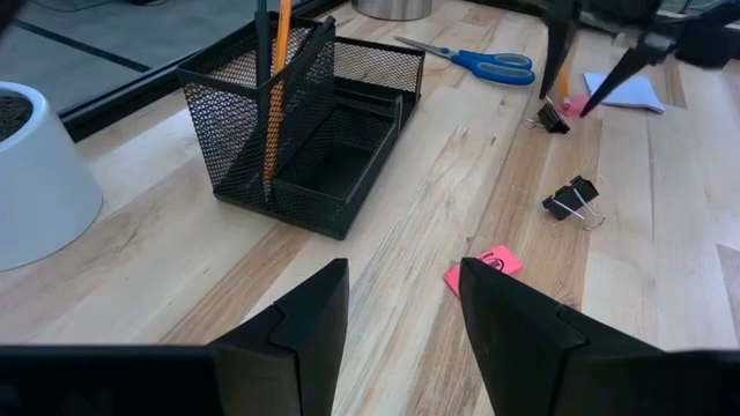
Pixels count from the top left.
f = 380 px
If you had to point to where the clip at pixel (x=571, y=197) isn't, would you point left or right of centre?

left

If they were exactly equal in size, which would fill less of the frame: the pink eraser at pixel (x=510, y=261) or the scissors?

the scissors

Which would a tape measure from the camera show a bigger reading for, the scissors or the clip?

the scissors

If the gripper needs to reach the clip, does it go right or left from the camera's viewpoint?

right

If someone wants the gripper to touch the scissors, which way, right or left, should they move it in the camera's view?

right

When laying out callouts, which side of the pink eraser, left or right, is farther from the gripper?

right

